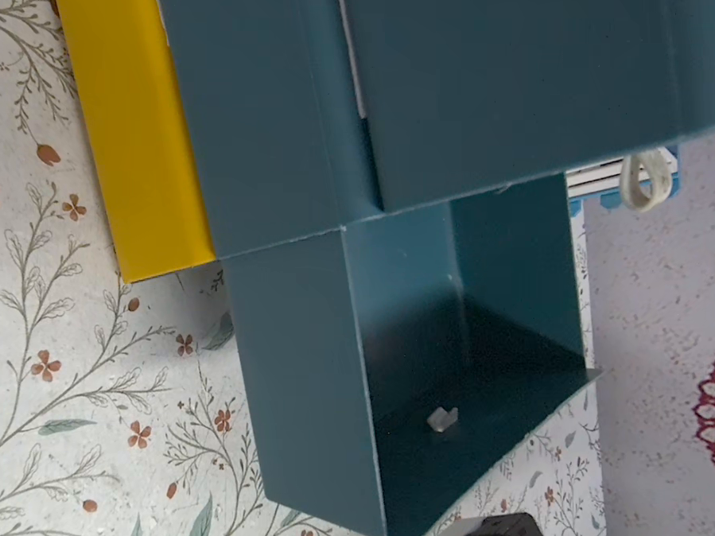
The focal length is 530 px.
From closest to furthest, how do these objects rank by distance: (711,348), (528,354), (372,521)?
(372,521)
(528,354)
(711,348)

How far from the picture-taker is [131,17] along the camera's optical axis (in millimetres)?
204

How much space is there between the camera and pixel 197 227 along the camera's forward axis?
20.5cm

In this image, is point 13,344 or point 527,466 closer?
point 13,344

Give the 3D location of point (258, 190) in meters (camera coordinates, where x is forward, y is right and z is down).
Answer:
(0.184, -0.034, -0.025)

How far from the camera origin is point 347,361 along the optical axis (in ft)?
0.588

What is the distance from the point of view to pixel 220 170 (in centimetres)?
19.3

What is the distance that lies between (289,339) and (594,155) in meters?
0.101

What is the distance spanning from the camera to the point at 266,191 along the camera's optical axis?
0.598 ft

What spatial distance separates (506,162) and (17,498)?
216mm

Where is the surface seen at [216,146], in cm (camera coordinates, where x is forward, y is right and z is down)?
(19.2, -5.0, -4.1)

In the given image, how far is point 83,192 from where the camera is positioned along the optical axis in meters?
0.242

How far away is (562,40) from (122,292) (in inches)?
7.90

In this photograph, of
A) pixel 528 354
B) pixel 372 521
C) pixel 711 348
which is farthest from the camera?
pixel 711 348

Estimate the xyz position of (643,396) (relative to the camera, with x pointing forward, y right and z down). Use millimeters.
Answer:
(774, 319, 150)

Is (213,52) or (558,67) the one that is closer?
(558,67)

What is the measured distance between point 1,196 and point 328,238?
0.496ft

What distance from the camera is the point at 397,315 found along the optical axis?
297 millimetres

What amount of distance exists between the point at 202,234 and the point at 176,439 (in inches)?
4.73

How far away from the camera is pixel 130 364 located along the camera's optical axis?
0.249m

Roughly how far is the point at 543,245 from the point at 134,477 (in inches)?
9.56

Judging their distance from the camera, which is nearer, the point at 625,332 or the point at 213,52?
the point at 213,52

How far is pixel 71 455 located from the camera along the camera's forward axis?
21.7cm
